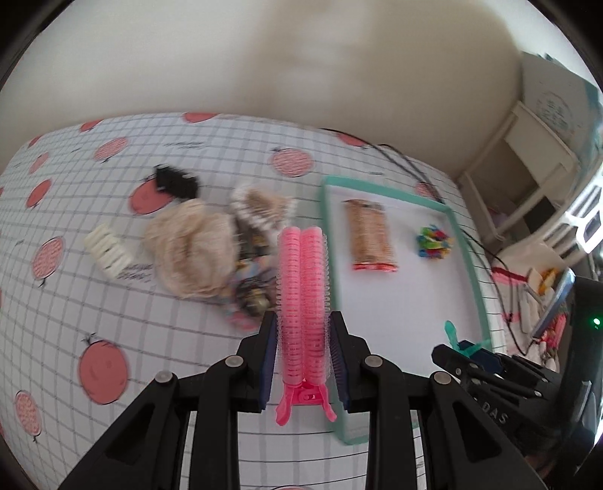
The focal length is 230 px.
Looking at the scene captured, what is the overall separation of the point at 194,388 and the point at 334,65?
49.1 cm

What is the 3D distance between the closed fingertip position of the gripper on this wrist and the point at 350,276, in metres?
0.126

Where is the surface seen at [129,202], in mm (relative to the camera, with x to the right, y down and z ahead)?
(-215, -70, 225)

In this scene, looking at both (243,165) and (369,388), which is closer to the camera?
(369,388)

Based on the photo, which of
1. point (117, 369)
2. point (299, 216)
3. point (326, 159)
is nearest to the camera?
point (117, 369)

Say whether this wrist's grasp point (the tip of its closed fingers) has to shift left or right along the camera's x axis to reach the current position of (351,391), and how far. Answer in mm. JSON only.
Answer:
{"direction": "right", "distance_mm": 17}

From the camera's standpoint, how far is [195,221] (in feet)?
0.616

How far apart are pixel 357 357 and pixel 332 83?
1.542 feet

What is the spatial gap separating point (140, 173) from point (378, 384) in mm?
348

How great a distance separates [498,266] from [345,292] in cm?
33.9

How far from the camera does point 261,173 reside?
11.49 inches

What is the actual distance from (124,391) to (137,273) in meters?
0.118

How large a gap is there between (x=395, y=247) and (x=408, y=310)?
0.083 metres

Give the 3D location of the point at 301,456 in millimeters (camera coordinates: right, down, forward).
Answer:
(0, 175, 149)

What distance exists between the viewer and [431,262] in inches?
11.24

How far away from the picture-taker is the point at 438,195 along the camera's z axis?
37.7 cm

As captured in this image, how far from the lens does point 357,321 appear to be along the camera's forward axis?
0.222m

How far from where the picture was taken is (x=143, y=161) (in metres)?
0.260

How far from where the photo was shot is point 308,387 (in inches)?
4.03

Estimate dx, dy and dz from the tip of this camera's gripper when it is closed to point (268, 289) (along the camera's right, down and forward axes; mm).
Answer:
(-27, -10, 57)

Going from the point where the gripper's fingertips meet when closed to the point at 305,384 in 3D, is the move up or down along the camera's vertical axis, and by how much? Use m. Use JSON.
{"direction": "down", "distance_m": 0.027}

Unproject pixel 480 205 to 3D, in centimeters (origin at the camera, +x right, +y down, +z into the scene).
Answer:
(42.4, -12.6, 41.6)

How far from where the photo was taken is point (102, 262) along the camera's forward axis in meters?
0.152

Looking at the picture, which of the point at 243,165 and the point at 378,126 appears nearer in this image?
the point at 243,165

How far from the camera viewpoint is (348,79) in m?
0.344

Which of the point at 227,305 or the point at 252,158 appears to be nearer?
the point at 227,305

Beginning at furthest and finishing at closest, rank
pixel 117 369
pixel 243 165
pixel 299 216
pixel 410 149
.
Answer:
1. pixel 410 149
2. pixel 243 165
3. pixel 299 216
4. pixel 117 369
